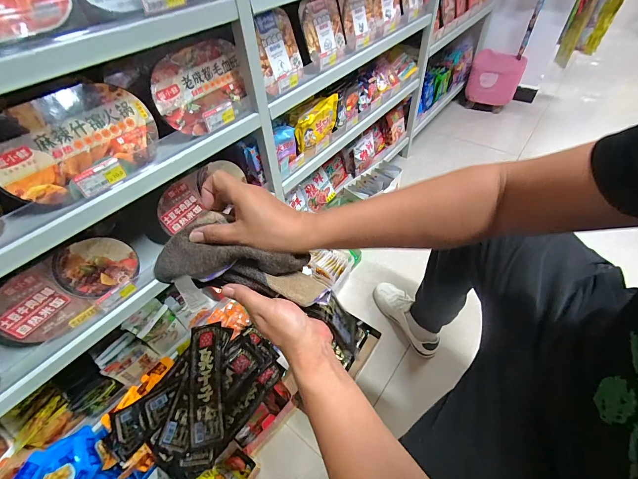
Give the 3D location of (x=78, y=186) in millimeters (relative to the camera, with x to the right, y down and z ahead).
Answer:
(-354, -78, 440)

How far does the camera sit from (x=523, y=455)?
30.2 centimetres

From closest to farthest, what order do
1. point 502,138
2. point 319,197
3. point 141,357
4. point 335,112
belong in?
point 141,357 < point 335,112 < point 319,197 < point 502,138

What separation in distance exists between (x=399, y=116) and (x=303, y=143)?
0.641 m

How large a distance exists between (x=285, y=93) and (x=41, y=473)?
91.2 centimetres

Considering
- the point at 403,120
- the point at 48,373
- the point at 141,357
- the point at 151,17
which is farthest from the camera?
the point at 403,120

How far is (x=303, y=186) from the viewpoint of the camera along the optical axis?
1.052 metres

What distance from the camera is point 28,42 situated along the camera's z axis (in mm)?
336

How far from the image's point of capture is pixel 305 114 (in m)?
0.804

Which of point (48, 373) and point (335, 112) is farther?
point (335, 112)

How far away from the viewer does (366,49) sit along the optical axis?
82.0cm

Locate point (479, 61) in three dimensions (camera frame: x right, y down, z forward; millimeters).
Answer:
(744, -825, 1388)

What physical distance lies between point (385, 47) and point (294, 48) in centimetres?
33.4

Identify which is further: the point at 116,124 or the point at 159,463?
the point at 159,463

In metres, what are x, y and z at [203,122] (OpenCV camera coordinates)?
(-0.220, -0.221, 0.568)

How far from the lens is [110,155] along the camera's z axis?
1.542 ft

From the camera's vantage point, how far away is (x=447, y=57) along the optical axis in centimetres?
141.0

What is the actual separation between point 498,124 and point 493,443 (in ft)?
5.238

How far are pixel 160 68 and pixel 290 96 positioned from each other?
0.288m

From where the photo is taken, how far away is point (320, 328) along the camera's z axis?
34.6 cm

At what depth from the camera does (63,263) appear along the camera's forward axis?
0.511 meters

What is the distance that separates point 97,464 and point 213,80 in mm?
795

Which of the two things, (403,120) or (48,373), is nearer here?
(48,373)
